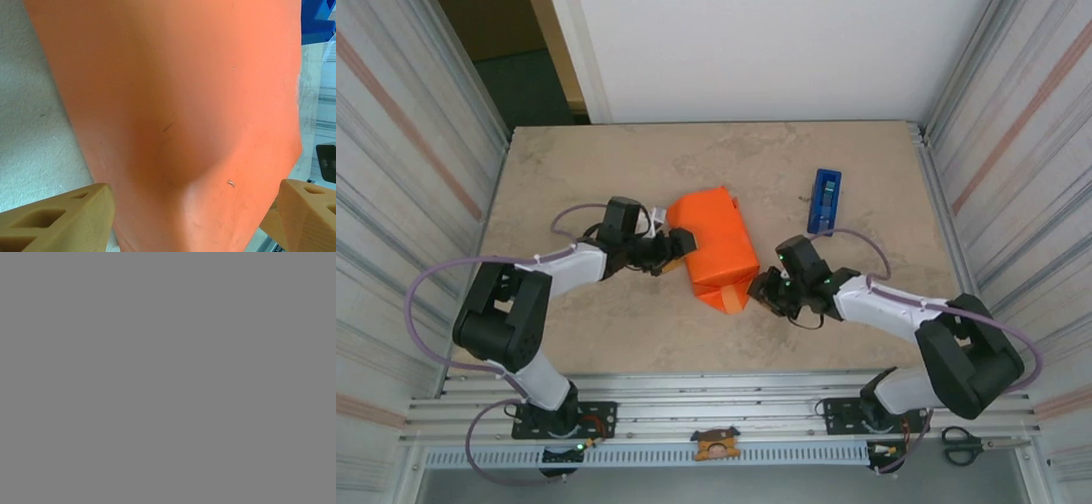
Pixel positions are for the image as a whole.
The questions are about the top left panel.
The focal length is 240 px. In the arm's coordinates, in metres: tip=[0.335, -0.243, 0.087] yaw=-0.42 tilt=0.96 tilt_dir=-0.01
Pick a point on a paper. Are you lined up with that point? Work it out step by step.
Paper: pixel (183, 82)
Going straight down, the gripper lands at: (194, 191)
Gap right in the image ≈ -0.009 m
Gap up in the image ≈ 0.043 m
Image right, in the arm's axes = (cos(yaw), sin(yaw)) = (cos(-0.42), sin(-0.42)) = (0.913, -0.408)
Image up, in the arm's axes = (-sin(yaw), cos(yaw)) = (0.408, 0.913)
Move = gap right × image right + gap up × image up = -0.009 × (0.913, -0.408) + 0.043 × (0.408, 0.913) = (0.009, 0.043) m
New position = tip + move = (0.335, -0.243) + (0.009, 0.043) = (0.344, -0.200) m
Length of the move = √(0.009² + 0.043²) = 0.044 m
Lined up (within 0.02 m)? 0.044 ≥ 0.02, so no
